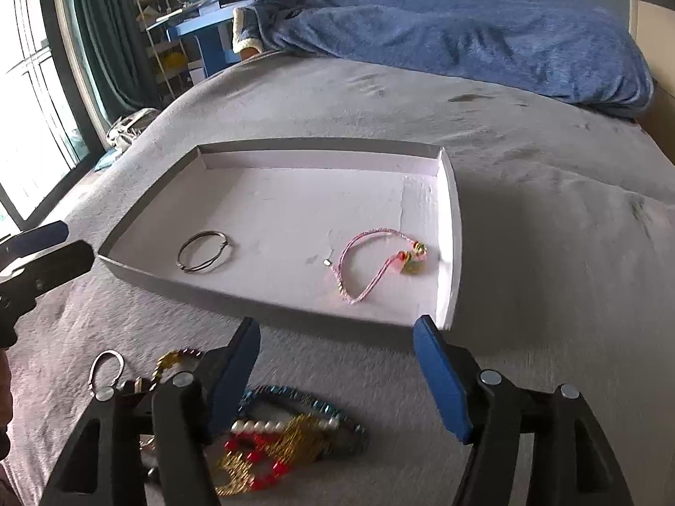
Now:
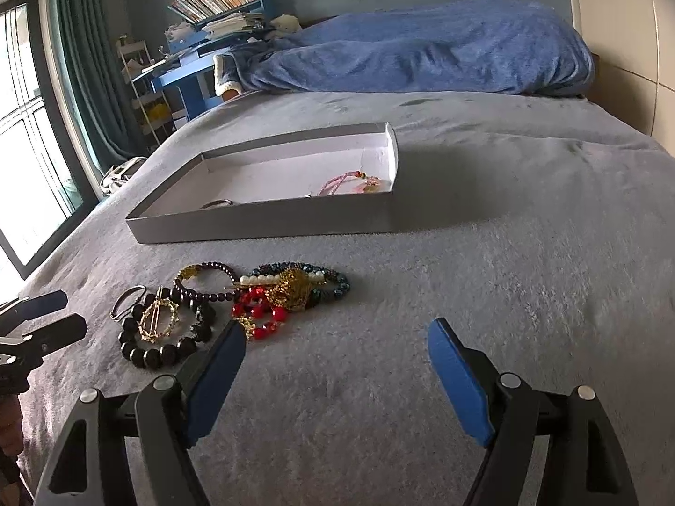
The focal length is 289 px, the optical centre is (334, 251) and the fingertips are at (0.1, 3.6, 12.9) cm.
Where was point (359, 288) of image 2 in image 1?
[380, 446]
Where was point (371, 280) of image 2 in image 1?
[395, 437]
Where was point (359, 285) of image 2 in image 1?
[380, 443]
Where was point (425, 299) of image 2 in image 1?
[452, 469]
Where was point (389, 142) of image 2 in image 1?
[442, 176]
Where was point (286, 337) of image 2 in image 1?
[289, 492]
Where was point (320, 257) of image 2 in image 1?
[335, 385]
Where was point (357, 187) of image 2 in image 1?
[395, 259]
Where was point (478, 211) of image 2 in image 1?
[545, 328]
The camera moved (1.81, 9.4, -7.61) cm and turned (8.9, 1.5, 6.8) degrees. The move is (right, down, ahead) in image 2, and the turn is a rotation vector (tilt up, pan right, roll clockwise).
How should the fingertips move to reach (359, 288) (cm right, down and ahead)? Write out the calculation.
In image 1: (380, 446)
Lens distortion: too large to triangulate
Depth by eye ≈ 18.7 cm
Right of the camera = (x − centre x) × depth ÷ focal length = (359 − 334) × 18.7 ÷ 289 = 1.6 cm
Down from the camera = (y − centre y) × depth ÷ focal length = (288 − 251) × 18.7 ÷ 289 = 2.4 cm
From the fingertips = (right, down, depth) − fingertips = (1.6, 2.4, 18.7) − (0.1, 3.6, 12.9) = (1.5, -1.2, 5.8) cm
Between the fingers? no
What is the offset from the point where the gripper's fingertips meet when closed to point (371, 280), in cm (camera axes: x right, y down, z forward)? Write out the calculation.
In image 1: (395, 437)
Lens distortion: too large to triangulate
Depth by eye ≈ 19.1 cm
Right of the camera = (x − centre x) × depth ÷ focal length = (371 − 334) × 19.1 ÷ 289 = 2.4 cm
Down from the camera = (y − centre y) × depth ÷ focal length = (280 − 251) × 19.1 ÷ 289 = 1.9 cm
From the fingertips = (right, down, depth) − fingertips = (2.4, 1.9, 19.1) − (0.1, 3.6, 12.9) = (2.3, -1.7, 6.2) cm
Between the fingers? no
